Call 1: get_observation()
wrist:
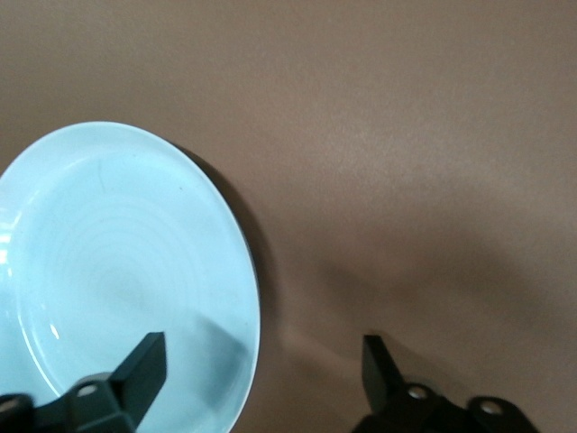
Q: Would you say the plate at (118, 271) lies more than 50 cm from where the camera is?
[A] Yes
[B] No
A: B
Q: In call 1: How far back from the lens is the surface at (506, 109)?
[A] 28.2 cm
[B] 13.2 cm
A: B
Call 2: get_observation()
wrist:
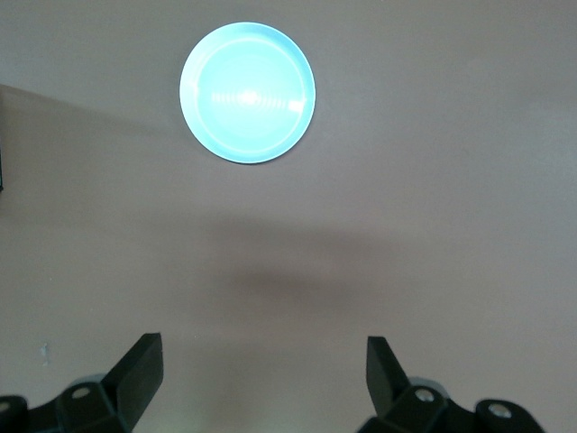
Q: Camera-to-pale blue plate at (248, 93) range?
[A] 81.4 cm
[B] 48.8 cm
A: B
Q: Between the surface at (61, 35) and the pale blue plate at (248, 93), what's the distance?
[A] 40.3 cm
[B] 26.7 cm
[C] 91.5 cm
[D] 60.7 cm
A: B
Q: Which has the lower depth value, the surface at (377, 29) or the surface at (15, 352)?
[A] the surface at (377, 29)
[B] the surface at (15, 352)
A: A
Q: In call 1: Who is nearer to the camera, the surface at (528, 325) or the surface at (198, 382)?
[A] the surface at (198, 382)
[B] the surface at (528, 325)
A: B
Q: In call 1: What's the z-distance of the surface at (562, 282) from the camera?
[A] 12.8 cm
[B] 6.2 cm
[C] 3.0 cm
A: A
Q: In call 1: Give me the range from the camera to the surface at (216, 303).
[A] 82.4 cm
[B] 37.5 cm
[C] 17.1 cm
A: C
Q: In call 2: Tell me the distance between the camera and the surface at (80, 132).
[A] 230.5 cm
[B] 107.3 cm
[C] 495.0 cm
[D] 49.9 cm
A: D
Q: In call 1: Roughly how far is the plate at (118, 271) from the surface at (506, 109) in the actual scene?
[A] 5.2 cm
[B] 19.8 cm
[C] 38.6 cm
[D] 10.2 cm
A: B
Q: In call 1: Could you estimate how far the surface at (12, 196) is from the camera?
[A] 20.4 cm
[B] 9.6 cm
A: A
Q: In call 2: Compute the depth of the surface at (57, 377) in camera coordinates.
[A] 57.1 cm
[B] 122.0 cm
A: A
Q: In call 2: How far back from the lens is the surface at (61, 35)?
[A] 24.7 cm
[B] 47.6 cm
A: B
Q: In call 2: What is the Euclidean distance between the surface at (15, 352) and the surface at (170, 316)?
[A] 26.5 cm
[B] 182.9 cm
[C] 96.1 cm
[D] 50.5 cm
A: A
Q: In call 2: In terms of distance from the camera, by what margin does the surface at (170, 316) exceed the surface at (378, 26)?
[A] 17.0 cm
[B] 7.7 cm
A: B
